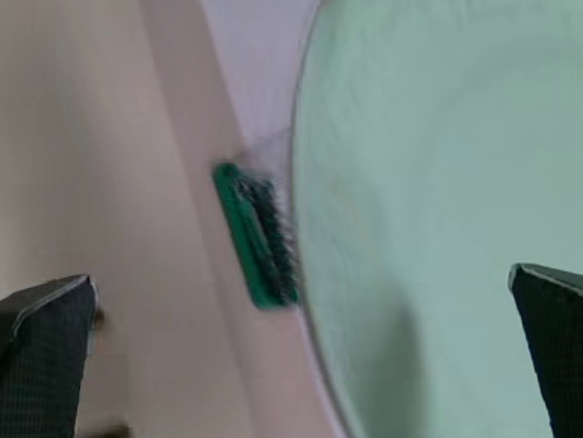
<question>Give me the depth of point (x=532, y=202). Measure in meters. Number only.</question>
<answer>0.16</answer>
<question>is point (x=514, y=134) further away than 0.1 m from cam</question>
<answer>Yes</answer>
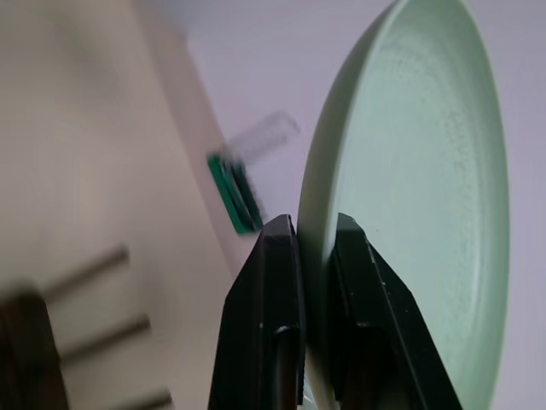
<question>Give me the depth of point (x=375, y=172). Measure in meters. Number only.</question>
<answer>0.14</answer>
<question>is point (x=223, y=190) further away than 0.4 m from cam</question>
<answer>Yes</answer>
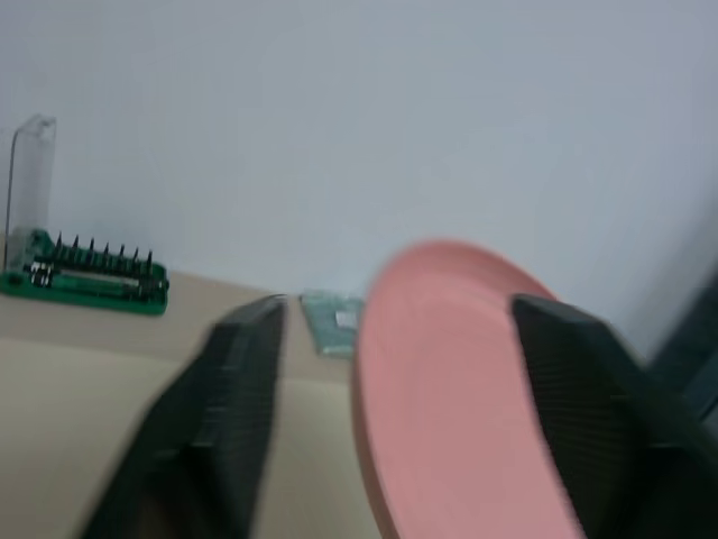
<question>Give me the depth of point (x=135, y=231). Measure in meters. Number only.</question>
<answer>0.56</answer>
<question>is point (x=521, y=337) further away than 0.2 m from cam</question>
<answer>No</answer>
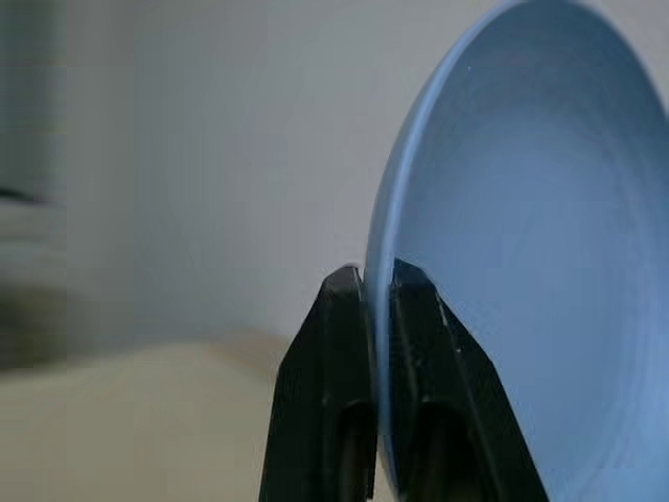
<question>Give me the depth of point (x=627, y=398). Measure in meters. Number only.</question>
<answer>0.17</answer>
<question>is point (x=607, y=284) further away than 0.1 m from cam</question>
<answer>Yes</answer>
